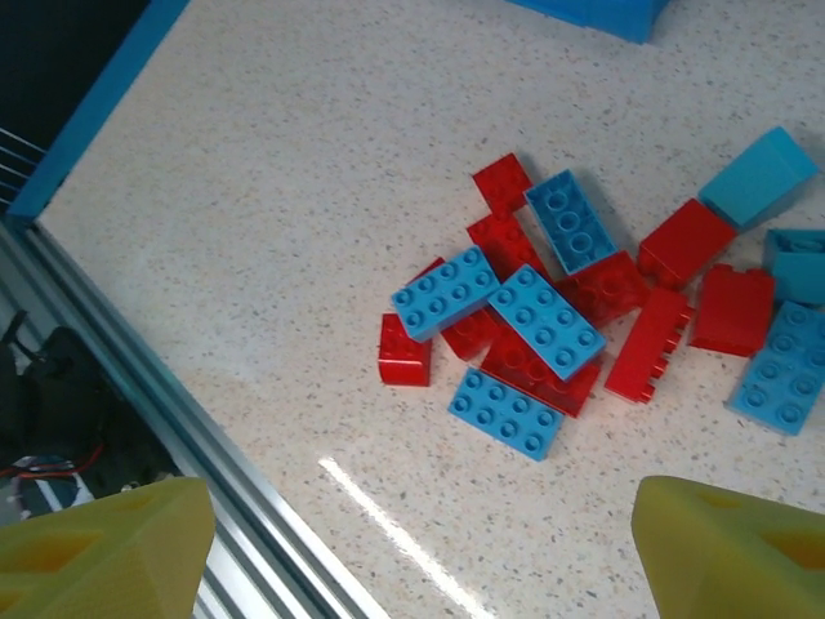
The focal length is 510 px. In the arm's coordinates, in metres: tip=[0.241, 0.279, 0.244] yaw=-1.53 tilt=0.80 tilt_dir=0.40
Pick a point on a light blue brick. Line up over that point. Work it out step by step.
Light blue brick: at (445, 295)
Where the gripper would land: (552, 470)
Error right in the image ≈ -0.051 m
Error up in the image ≈ 0.102 m
Image right, in the arm's axes = (cos(yaw), sin(yaw)) = (cos(-1.53), sin(-1.53)) = (0.041, -0.999)
Image up, in the arm's axes = (-sin(yaw), cos(yaw)) = (0.999, 0.041)
Move = error right × image right + error up × image up = -0.051 × (0.041, -0.999) + 0.102 × (0.999, 0.041) = (0.100, 0.055) m
Goal = tip + move = (0.241, 0.279) + (0.100, 0.055) = (0.341, 0.334) m
Distance to move = √(0.100² + 0.055²) = 0.114 m
Lined up already (within 0.02 m)? 0.114 ≥ 0.02, so no
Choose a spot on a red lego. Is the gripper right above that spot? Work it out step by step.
Red lego: at (691, 237)
Where the gripper would land: (552, 470)
Error right in the image ≈ 0.088 m
Error up in the image ≈ 0.123 m
Image right, in the arm's axes = (cos(yaw), sin(yaw)) = (cos(-1.53), sin(-1.53)) = (0.041, -0.999)
Image up, in the arm's axes = (-sin(yaw), cos(yaw)) = (0.999, 0.041)
Move = error right × image right + error up × image up = 0.088 × (0.041, -0.999) + 0.123 × (0.999, 0.041) = (0.126, -0.083) m
Goal = tip + move = (0.241, 0.279) + (0.126, -0.083) = (0.367, 0.196) m
Distance to move = √(0.126² + (-0.083)²) = 0.151 m
Lined up (within 0.02 m)? 0.151 ≥ 0.02, so no
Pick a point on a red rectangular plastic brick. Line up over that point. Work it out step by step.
Red rectangular plastic brick: at (665, 315)
Where the gripper would land: (552, 470)
Error right in the image ≈ 0.069 m
Error up in the image ≈ 0.080 m
Image right, in the arm's axes = (cos(yaw), sin(yaw)) = (cos(-1.53), sin(-1.53)) = (0.041, -0.999)
Image up, in the arm's axes = (-sin(yaw), cos(yaw)) = (0.999, 0.041)
Move = error right × image right + error up × image up = 0.069 × (0.041, -0.999) + 0.080 × (0.999, 0.041) = (0.083, -0.066) m
Goal = tip + move = (0.241, 0.279) + (0.083, -0.066) = (0.324, 0.213) m
Distance to move = √(0.083² + (-0.066)²) = 0.106 m
Lined up already (within 0.02 m)? 0.106 ≥ 0.02, so no
